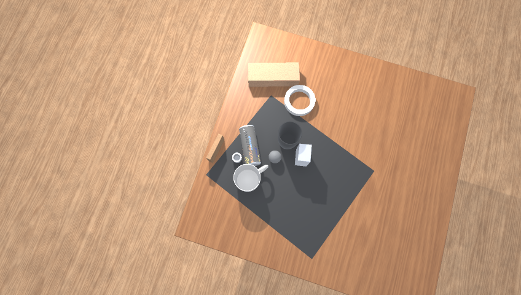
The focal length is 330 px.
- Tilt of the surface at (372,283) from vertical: 90°
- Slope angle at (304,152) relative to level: 0°
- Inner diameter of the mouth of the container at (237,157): 1 inch
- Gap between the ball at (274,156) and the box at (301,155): 2 inches
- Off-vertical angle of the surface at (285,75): 90°
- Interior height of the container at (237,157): 1 inch
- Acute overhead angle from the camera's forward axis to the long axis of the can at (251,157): 12°
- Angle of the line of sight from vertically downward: 12°
